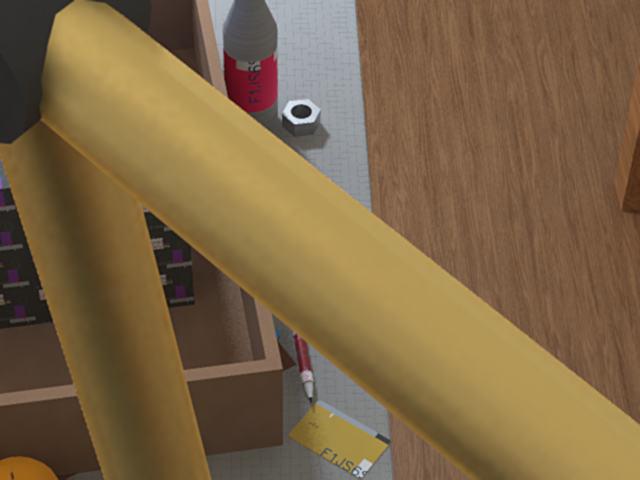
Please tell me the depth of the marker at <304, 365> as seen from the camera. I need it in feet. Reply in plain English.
Roughly 5.4 feet from the viewpoint.

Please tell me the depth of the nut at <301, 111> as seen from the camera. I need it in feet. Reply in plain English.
Roughly 6.2 feet from the viewpoint.

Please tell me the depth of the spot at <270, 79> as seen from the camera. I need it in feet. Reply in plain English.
Roughly 6.0 feet from the viewpoint.

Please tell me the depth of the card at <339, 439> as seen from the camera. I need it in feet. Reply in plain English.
Roughly 5.2 feet from the viewpoint.

